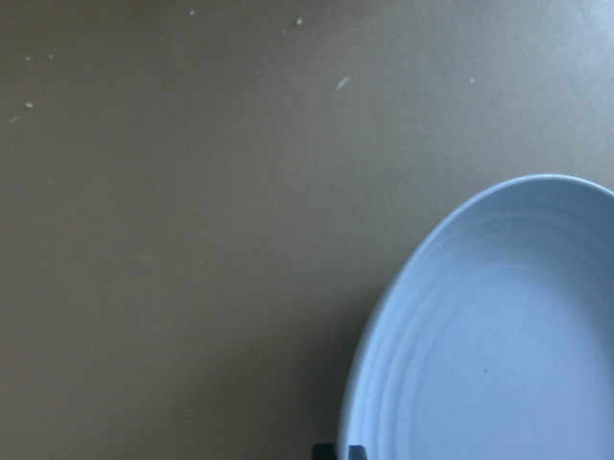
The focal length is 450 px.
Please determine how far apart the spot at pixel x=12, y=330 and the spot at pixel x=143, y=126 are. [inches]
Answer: 3.6
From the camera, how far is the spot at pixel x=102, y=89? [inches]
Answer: 7.1
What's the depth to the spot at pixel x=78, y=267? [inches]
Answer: 6.7
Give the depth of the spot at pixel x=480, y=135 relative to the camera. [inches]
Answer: 9.0
